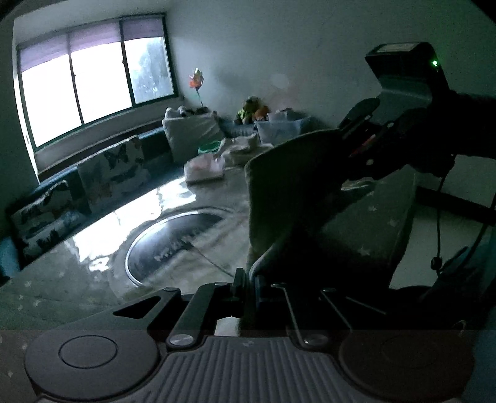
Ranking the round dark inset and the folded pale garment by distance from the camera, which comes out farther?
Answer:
the folded pale garment
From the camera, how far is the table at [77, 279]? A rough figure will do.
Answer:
14 in
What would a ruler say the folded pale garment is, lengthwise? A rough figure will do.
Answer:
5 in
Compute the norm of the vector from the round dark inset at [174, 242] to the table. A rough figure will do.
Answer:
9 in
